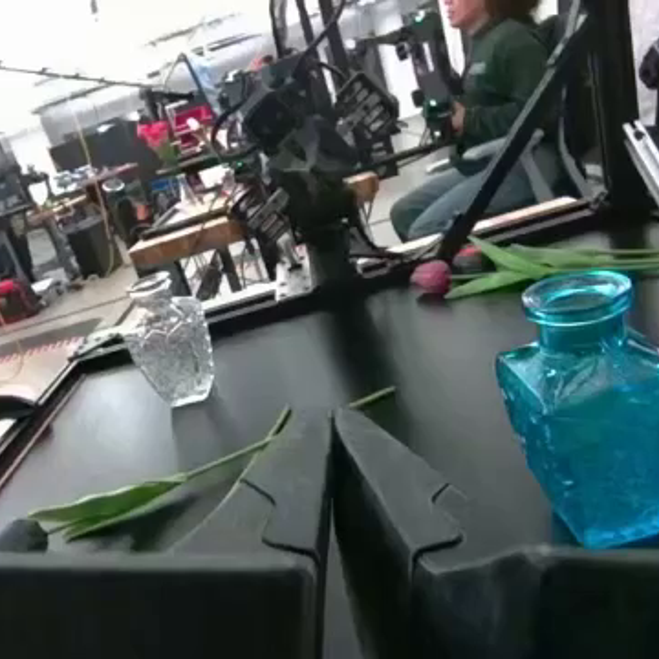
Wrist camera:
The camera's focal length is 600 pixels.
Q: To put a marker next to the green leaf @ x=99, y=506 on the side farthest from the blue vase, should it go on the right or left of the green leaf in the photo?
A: Left
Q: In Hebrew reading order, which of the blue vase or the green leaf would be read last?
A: The green leaf
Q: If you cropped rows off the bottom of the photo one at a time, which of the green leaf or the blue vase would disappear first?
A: The green leaf
